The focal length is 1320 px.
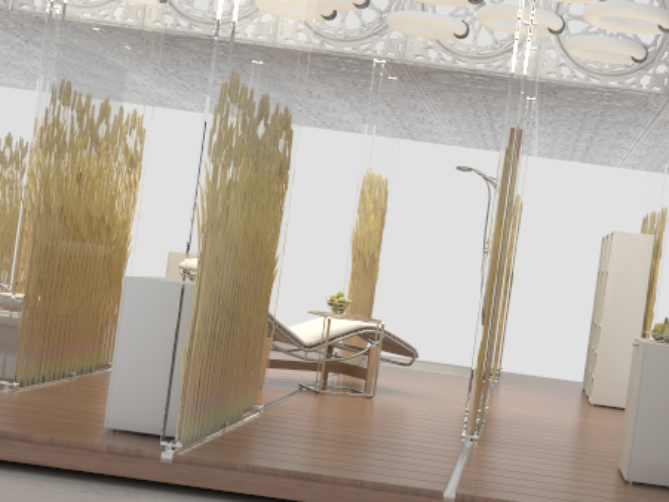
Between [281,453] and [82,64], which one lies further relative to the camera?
[82,64]

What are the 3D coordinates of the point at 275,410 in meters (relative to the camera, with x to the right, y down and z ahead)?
(-0.35, 0.94, 7.87)

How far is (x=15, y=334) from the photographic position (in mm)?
7461

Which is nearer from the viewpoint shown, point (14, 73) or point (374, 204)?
point (374, 204)

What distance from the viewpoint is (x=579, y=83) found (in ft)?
39.2

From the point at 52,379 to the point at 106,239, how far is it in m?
1.04

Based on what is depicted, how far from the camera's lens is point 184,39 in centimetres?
1276

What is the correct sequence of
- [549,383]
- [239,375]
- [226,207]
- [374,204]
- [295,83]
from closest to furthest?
1. [226,207]
2. [239,375]
3. [295,83]
4. [374,204]
5. [549,383]

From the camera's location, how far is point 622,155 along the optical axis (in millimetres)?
17224

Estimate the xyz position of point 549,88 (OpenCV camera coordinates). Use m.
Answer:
(2.03, -1.54, 12.33)

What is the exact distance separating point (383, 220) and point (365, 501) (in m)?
6.71

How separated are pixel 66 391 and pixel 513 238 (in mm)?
5335

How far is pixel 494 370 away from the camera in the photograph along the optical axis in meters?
11.8

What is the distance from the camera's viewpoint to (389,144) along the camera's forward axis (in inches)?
470

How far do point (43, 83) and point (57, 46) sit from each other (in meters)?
0.25

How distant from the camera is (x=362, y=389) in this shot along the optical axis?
9.76m

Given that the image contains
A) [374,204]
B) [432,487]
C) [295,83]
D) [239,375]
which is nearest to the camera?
[432,487]

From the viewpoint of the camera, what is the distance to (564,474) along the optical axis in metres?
6.62

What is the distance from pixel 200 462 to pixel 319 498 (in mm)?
551

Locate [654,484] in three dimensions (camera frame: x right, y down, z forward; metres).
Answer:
(1.65, 1.21, 6.63)

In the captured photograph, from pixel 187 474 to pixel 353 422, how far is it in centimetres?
208

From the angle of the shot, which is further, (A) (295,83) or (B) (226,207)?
(A) (295,83)

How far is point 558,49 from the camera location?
39.3 feet
